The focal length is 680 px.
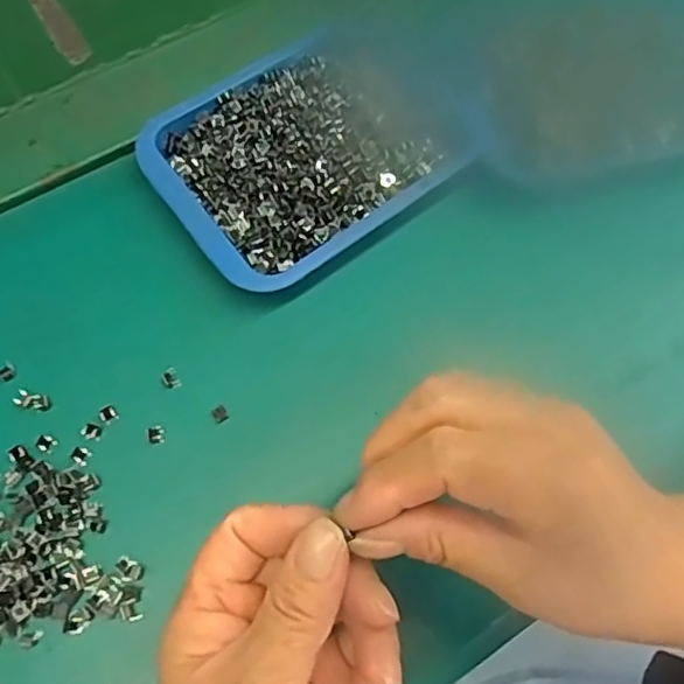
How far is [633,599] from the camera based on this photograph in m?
0.210

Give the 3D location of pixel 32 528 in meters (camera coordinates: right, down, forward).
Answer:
(-0.132, 0.079, 0.288)

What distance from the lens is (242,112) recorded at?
13.71 inches

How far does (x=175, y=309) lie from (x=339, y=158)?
0.110 metres

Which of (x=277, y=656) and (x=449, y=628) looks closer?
(x=277, y=656)

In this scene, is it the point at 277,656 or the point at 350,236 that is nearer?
the point at 277,656

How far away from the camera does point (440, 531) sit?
0.686ft

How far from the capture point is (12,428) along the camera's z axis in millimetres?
305

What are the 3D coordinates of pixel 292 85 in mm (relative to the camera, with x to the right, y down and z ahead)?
(-26, -134, 356)

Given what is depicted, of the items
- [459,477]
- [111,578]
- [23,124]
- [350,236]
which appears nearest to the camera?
[459,477]

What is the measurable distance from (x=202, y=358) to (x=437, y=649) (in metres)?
0.167

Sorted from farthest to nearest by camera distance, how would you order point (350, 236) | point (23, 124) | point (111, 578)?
1. point (23, 124)
2. point (350, 236)
3. point (111, 578)

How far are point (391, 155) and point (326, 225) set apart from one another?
0.052 meters

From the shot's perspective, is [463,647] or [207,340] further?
[207,340]

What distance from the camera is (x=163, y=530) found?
29.8 centimetres

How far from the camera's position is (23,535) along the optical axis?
28.7 centimetres

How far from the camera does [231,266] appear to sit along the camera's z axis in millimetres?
319

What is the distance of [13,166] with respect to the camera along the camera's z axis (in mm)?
353

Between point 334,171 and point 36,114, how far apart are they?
0.170m

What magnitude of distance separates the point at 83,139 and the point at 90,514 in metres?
0.197

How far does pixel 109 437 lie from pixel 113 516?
0.116ft

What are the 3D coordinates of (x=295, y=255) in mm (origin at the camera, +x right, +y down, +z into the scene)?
(-22, -42, 329)

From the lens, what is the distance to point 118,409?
310 millimetres
